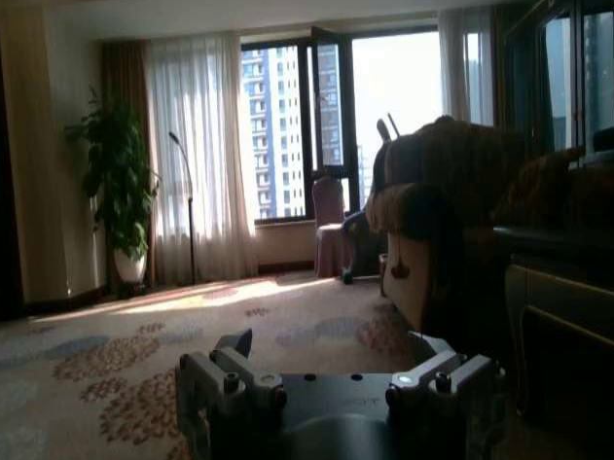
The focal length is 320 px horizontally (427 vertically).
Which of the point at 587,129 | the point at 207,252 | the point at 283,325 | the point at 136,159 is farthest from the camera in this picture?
the point at 207,252

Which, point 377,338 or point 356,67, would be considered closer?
point 377,338

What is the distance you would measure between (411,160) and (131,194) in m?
2.842

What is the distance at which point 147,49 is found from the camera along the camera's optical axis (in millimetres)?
3980

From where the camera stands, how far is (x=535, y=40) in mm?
3356

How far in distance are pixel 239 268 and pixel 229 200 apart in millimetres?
660

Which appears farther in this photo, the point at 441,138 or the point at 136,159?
the point at 136,159

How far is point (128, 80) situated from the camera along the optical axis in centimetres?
391.0

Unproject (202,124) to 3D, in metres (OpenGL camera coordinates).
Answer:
(-1.324, 0.999, -4.035)

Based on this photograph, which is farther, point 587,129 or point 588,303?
point 587,129

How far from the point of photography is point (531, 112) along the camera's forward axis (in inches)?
132.67

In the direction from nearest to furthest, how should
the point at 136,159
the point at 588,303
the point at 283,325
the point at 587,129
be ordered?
the point at 588,303
the point at 283,325
the point at 587,129
the point at 136,159

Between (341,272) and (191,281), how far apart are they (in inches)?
76.11

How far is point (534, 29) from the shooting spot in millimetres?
3305

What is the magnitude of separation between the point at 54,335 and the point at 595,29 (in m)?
4.777

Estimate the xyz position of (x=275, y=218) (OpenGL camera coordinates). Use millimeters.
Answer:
(-415, 114, -4227)

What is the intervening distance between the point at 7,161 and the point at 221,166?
2029 mm

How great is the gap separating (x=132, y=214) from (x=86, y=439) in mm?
2506

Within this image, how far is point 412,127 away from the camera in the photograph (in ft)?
13.252

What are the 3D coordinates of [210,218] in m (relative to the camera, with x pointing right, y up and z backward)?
(-1.232, 0.109, -4.053)

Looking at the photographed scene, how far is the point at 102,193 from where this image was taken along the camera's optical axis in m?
3.606

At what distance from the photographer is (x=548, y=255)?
3.146 ft

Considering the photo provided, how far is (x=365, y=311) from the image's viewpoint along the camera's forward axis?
89.76 inches
